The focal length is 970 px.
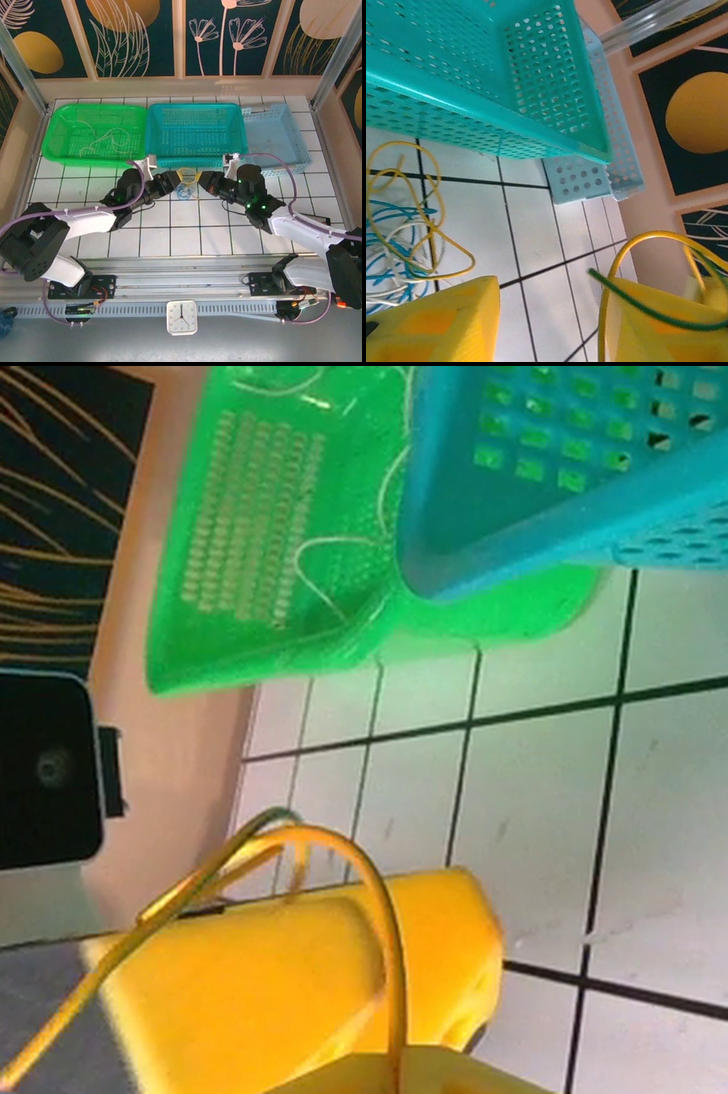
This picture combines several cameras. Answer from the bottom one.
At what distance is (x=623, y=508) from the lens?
19.5cm

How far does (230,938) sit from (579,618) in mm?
278

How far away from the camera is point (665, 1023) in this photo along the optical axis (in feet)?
0.963

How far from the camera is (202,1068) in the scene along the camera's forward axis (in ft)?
0.413

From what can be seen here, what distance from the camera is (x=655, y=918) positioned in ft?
1.010

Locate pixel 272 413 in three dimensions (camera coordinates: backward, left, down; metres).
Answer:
(-0.645, 0.061, -0.208)

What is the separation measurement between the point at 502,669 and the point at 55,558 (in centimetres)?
44.5

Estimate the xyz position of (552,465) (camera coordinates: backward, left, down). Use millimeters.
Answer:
(-294, -57, -80)

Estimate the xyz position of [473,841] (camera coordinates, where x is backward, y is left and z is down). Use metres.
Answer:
(-0.412, -0.047, 0.048)

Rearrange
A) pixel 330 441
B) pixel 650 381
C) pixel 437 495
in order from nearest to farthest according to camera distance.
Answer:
pixel 437 495 < pixel 650 381 < pixel 330 441

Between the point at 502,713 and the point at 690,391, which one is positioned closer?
the point at 690,391

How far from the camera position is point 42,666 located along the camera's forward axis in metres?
0.730

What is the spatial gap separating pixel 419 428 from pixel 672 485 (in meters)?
0.123

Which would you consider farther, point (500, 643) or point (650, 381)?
point (500, 643)

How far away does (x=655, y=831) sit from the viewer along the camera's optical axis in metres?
0.317

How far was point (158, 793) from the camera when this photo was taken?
0.758m

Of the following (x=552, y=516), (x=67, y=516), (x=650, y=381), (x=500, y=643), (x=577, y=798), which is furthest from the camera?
(x=67, y=516)

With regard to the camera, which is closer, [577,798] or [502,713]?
[577,798]

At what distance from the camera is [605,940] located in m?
0.325

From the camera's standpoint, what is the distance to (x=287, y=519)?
649 millimetres

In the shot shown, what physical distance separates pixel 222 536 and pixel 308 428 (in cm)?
9.5

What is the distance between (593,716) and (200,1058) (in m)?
0.260

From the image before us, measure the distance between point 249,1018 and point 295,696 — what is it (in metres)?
0.513
